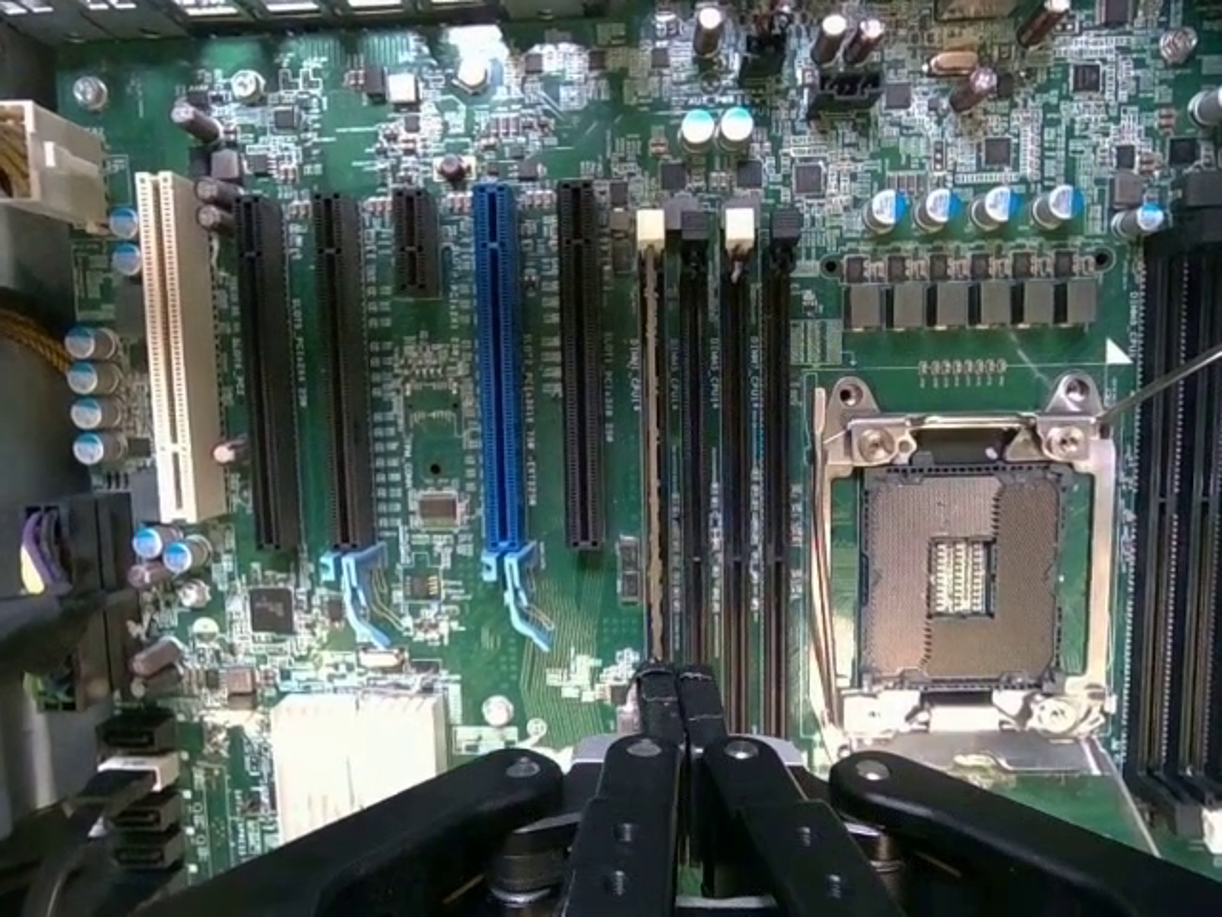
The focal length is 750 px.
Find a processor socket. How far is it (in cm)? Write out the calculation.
Location: (961, 572)
Endpoints: (962, 689), (965, 467)
Size in the image = √((965 − 962)² + (689 − 467)²) = 222 px
Physical size ≈ 5.7 cm
Distance from the camera = focal length × physical size / size in the image = 750 × 5.7 / 222 = 19.3 cm
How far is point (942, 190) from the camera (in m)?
0.176
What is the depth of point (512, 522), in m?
0.189
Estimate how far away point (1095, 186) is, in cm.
18.2
